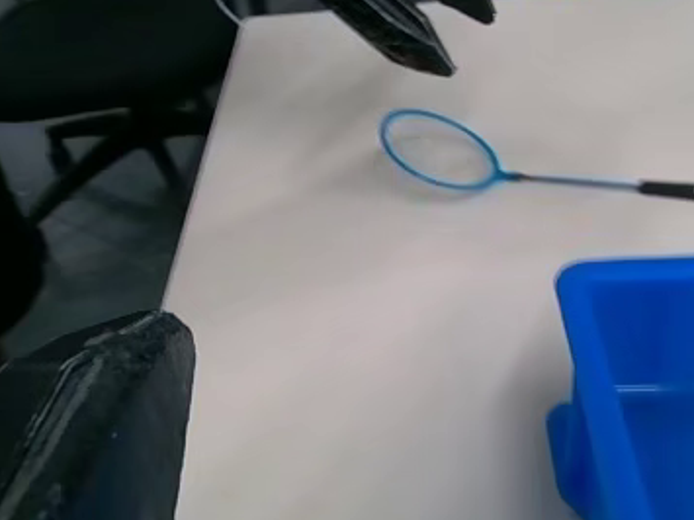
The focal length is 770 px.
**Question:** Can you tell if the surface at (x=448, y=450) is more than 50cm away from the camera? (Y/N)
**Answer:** N

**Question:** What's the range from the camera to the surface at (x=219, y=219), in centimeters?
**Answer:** 43.5cm

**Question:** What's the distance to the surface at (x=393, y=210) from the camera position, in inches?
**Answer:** 16.3in

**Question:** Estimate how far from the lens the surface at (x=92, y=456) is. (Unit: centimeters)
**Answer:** 6.5cm

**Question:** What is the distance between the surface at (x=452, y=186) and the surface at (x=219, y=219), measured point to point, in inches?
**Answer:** 5.1in

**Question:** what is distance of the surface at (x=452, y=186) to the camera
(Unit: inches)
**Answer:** 16.6in

